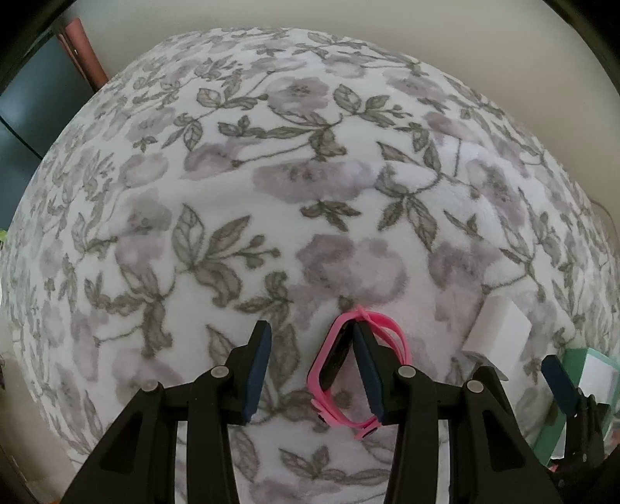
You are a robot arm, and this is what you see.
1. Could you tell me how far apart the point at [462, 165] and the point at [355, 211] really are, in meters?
The point at [462, 165] and the point at [355, 211] are 0.113m apart.
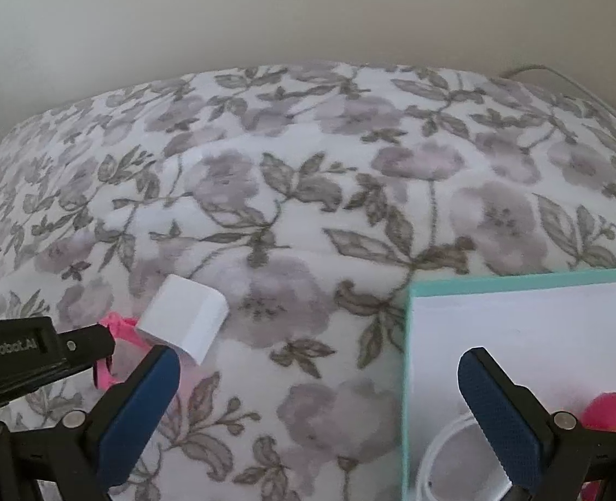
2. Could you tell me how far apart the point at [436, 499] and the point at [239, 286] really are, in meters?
The point at [436, 499] and the point at [239, 286] are 0.163m apart.
